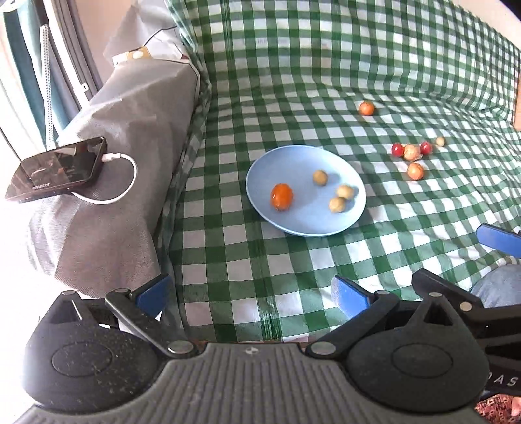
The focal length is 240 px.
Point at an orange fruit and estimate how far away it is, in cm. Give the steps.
Pixel: (281, 193)
Endpoints: (281, 210), (282, 183)
Size in pixels = √((282 - 281)² + (210 - 183)²) = 27 px
Actual size ≈ 4.1 cm
Distance from the camera = focal length · actual size / size in pixels = 240 · 4.1 / 27 = 36.4 cm
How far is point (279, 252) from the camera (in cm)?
33.8
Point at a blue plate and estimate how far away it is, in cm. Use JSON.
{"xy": [292, 165], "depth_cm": 43.0}
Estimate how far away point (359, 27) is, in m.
0.481
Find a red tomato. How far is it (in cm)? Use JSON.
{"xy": [397, 150], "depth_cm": 44.4}
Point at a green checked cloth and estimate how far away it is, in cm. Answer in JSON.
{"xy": [288, 72], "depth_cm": 59.1}
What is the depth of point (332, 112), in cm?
55.2
